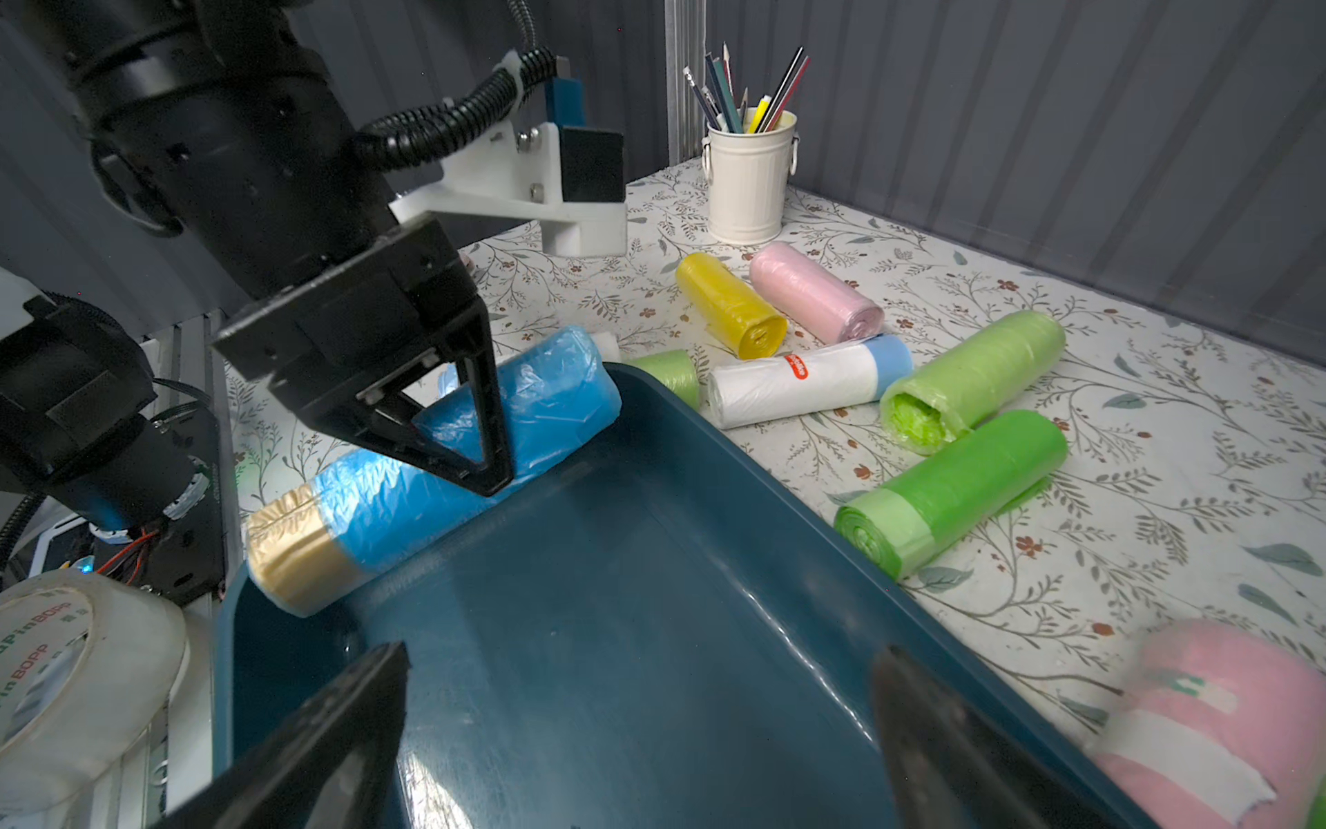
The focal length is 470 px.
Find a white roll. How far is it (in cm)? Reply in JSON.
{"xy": [840, 375], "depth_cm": 34.1}
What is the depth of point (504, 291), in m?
0.537
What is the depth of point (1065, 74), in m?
0.419
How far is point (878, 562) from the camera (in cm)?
25.7
